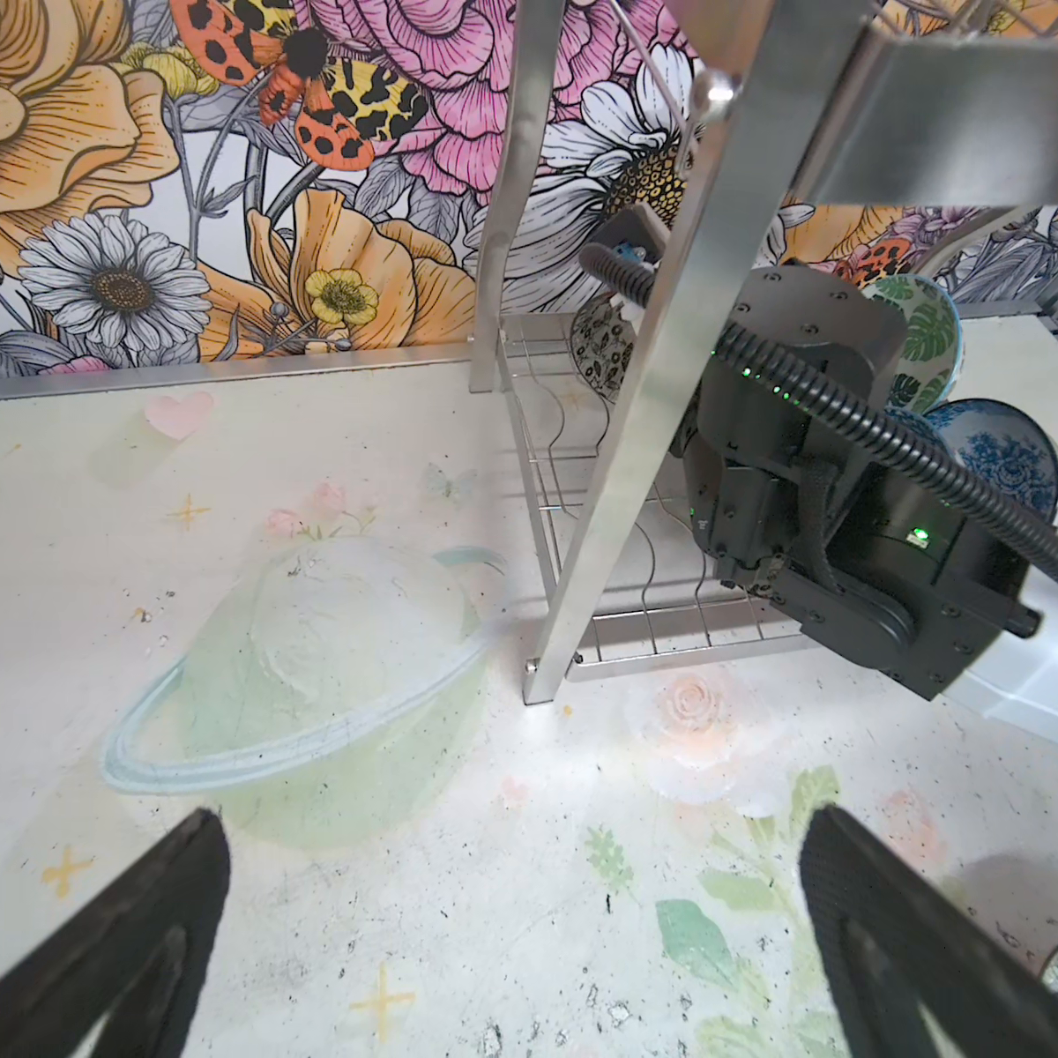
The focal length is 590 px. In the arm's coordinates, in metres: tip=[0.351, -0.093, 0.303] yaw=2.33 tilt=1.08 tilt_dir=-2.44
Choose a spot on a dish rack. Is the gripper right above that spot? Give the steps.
Dish rack: pixel (995, 104)
Going straight down, the gripper lands at: (464, 926)
Gap right in the picture ≈ 0.091 m
Gap up in the picture ≈ 0.115 m
Picture right, in the arm's axes = (cos(yaw), sin(yaw)) = (cos(2.33), sin(2.33)) = (-0.688, 0.725)
Picture up, in the arm's axes = (-sin(yaw), cos(yaw)) = (-0.725, -0.688)
Move = gap right × picture right + gap up × picture up = 0.091 × (-0.688, 0.725) + 0.115 × (-0.725, -0.688) = (-0.146, -0.013) m
New position = tip + move = (0.351, -0.093) + (-0.146, -0.013) = (0.205, -0.106) m
Length of the move = √((-0.146)² + (-0.013)²) = 0.147 m
Lined up (within 0.02 m)? 0.147 ≥ 0.02, so no
